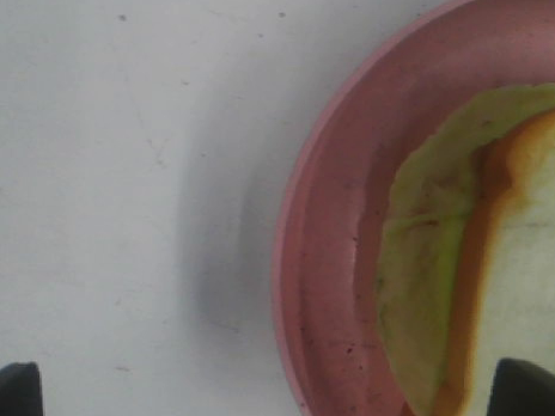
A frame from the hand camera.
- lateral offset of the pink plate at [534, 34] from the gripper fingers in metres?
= right by 0.10
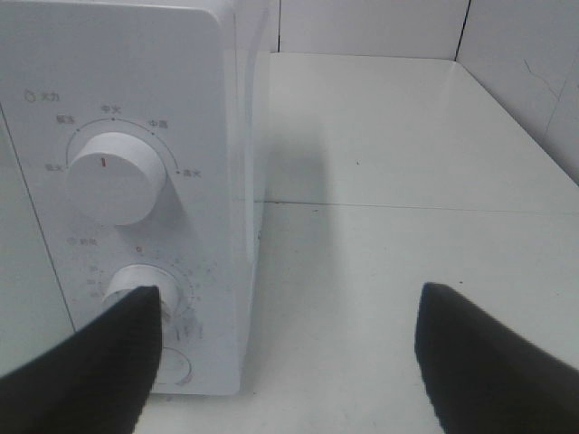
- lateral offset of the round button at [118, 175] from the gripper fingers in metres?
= left by 0.07
